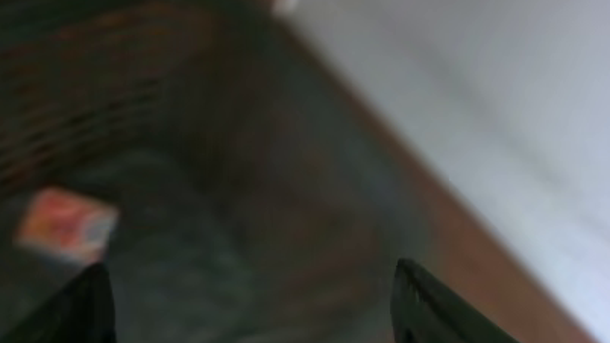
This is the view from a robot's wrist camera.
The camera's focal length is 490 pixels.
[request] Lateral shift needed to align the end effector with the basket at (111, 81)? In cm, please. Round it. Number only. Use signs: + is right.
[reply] -14
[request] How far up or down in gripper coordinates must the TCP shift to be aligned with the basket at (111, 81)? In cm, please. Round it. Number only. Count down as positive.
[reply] 10
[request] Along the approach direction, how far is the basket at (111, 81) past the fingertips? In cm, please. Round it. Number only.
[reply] 36
